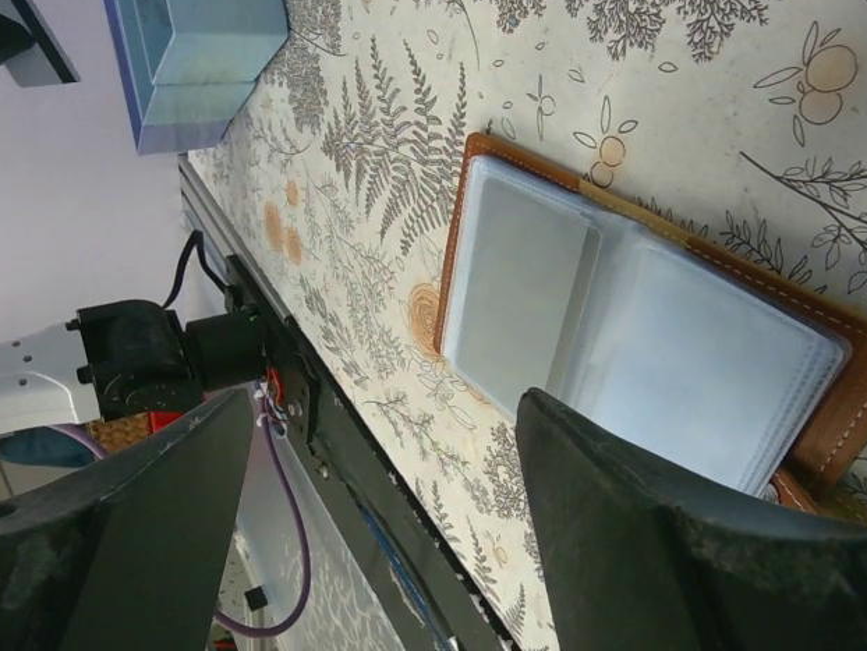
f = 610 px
**right shift needed to reach the card holder @ (853, 406)? (yes/no)**
Yes.

